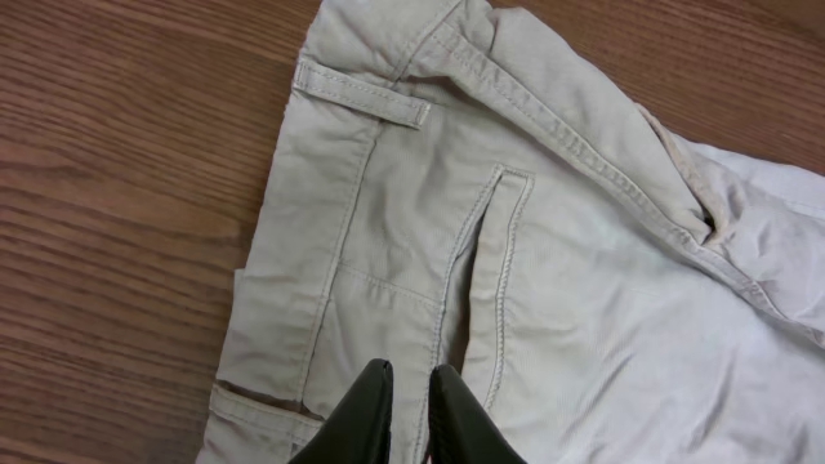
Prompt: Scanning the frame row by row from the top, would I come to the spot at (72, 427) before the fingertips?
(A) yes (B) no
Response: (B)

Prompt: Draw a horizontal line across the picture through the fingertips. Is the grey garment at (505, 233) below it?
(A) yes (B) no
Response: (B)

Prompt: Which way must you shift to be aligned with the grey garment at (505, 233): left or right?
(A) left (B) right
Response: (B)

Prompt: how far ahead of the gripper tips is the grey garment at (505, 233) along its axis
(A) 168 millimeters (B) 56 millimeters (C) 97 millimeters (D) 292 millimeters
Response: (C)

